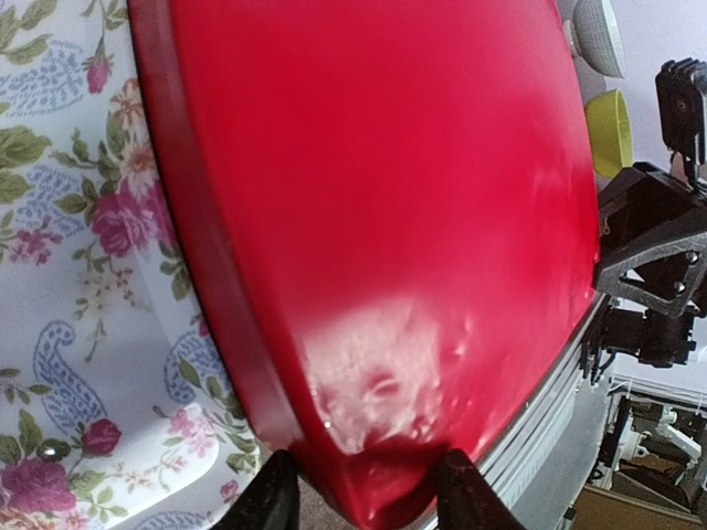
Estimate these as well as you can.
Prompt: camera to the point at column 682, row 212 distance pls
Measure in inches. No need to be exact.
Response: About 6 in.

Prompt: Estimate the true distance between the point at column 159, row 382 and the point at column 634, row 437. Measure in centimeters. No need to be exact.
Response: 148 cm

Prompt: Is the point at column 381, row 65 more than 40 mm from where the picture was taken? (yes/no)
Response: yes

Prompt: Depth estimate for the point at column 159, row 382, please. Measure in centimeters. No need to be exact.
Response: The depth is 10 cm.

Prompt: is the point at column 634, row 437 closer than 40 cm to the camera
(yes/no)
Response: no

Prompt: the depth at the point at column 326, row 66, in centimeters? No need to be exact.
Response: 6 cm.

